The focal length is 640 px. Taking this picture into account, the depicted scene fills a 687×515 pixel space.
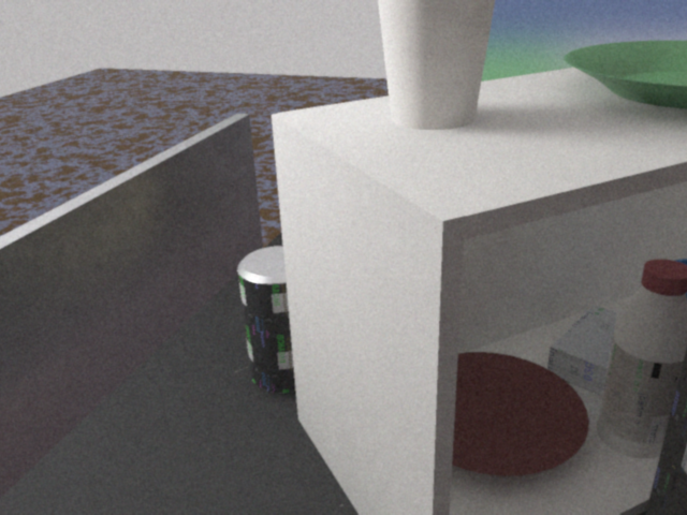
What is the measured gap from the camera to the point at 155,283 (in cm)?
78.4

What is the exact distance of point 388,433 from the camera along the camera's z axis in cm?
37.7

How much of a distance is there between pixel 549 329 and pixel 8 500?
49.8 centimetres

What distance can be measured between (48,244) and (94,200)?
7.4 cm

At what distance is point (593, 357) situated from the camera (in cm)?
55.0

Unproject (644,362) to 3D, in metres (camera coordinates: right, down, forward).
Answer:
(0.210, 0.073, 0.450)

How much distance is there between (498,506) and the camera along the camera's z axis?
1.478ft

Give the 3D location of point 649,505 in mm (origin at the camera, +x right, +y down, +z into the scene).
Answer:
(205, 166, 431)

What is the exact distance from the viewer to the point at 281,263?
552mm

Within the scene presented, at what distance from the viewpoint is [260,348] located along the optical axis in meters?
0.564

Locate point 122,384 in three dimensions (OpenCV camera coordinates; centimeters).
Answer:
(-20.9, 12.0, 60.8)

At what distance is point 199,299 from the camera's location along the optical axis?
88.5 centimetres

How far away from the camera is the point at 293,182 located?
42.6 centimetres

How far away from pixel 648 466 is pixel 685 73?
295 mm

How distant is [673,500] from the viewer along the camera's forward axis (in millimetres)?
401

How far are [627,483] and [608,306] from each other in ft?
0.826

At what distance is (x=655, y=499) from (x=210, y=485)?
31.5 cm
